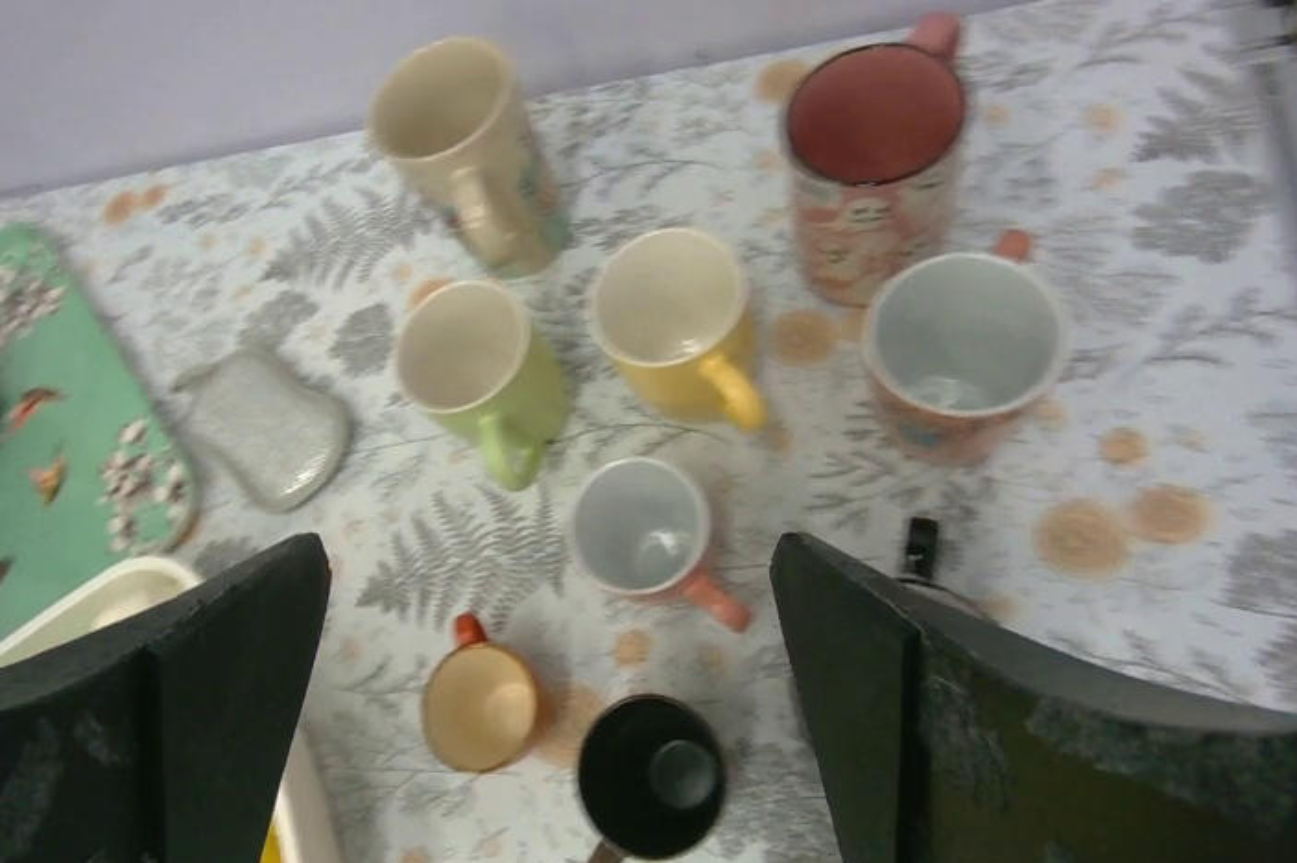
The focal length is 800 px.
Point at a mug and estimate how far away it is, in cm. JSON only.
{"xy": [875, 109], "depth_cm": 42.6}
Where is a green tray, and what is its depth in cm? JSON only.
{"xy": [65, 493], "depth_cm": 63.5}
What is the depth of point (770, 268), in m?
0.506
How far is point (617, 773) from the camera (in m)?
0.383
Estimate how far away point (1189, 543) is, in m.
0.379
